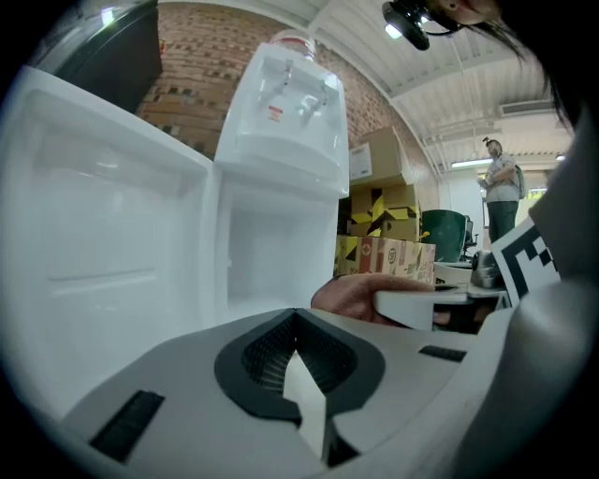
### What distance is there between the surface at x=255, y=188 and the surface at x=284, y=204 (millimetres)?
It comes to 89 mm.

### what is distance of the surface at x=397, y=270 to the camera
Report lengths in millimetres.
409 mm from the camera.

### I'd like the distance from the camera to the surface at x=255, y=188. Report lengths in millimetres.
Roughly 255 mm from the viewpoint.

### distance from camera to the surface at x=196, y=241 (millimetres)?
Around 178 mm.

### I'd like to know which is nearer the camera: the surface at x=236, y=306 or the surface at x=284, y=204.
The surface at x=284, y=204, by the look of it.

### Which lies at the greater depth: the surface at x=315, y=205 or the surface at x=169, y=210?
The surface at x=315, y=205, by depth.

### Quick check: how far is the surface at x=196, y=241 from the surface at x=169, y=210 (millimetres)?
Looks like 59 mm.

